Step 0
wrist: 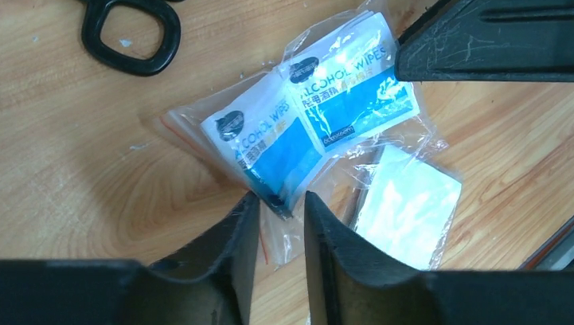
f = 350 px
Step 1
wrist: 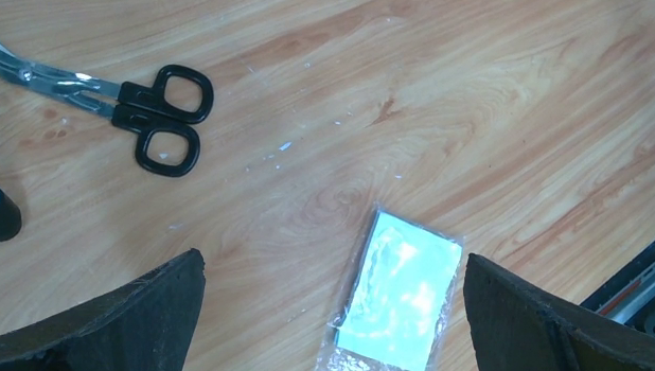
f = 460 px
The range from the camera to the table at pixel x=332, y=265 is 28.5 cm.
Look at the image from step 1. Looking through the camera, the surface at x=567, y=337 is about 8.3 cm away.
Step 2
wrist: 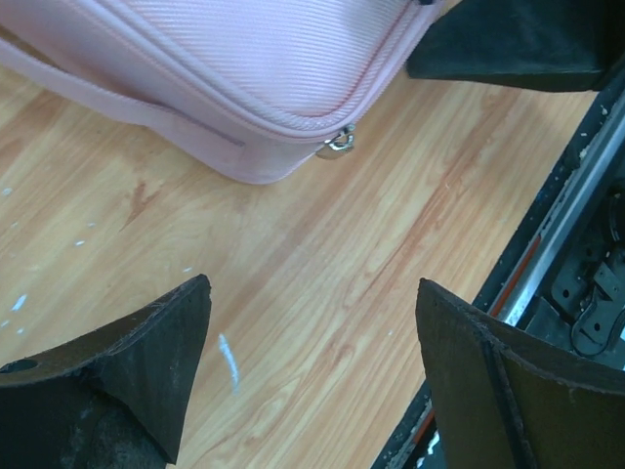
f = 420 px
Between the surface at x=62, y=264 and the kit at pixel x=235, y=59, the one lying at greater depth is the surface at x=62, y=264.
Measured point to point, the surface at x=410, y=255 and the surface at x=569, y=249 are 13.7 cm apart.
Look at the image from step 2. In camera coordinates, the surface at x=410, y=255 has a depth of 27.5 cm.
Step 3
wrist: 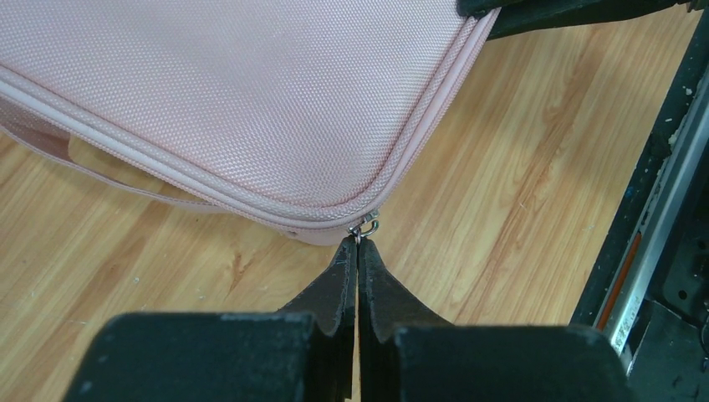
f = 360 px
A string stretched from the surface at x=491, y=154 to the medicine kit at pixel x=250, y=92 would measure 18.2 cm.
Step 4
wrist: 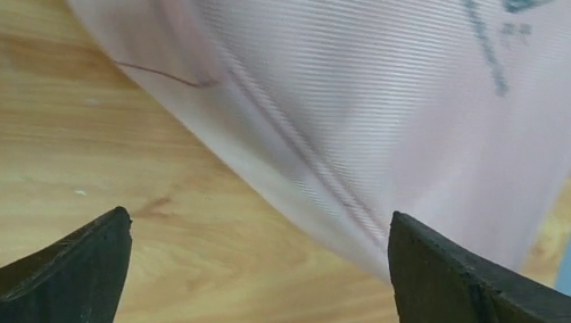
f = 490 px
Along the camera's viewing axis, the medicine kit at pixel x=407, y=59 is 17.2 cm out.
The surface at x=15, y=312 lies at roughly 7.7 cm from the camera.
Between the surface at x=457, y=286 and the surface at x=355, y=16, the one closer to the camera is the surface at x=457, y=286.
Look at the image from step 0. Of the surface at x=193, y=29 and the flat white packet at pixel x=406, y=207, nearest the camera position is the surface at x=193, y=29.
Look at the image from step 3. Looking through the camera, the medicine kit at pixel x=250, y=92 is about 13.4 cm away.
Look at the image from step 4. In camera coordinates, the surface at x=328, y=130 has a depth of 16.0 cm.
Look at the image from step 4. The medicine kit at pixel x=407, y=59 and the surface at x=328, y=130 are 4.0 cm apart.
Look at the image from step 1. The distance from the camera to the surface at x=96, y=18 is 25.2 cm.
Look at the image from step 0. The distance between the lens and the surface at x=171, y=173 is 14.2 cm.
